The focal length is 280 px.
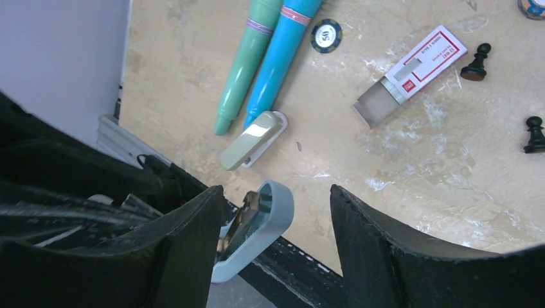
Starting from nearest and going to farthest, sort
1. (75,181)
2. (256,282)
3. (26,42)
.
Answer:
(75,181)
(256,282)
(26,42)

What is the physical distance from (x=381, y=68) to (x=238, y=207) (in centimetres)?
29.8

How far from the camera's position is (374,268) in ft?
0.266

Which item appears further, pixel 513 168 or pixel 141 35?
pixel 141 35

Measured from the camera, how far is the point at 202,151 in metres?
0.487

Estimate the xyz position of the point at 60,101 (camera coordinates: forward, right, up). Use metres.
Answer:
(0.565, -0.446, 0.117)

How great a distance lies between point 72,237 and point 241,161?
0.857 feet

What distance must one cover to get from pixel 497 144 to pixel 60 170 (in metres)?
0.351

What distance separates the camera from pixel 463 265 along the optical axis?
0.043 m

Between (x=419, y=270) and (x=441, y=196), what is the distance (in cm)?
28.6

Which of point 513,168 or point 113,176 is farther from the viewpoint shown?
point 513,168

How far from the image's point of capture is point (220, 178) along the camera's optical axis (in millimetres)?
474

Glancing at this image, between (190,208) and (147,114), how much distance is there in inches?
20.18

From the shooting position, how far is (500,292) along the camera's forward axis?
0.037 m

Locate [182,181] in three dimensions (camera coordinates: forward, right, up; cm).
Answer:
(51.5, -17.5, -4.3)

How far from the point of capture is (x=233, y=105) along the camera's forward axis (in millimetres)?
405

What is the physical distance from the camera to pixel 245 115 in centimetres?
42.6

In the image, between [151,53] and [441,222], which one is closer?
[441,222]

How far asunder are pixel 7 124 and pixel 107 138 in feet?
1.916

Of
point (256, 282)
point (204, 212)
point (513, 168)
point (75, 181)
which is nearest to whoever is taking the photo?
point (204, 212)

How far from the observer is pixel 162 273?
0.073 m

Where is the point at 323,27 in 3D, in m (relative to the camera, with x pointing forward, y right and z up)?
(0.340, 0.056, 0.159)

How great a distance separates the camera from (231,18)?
414 mm
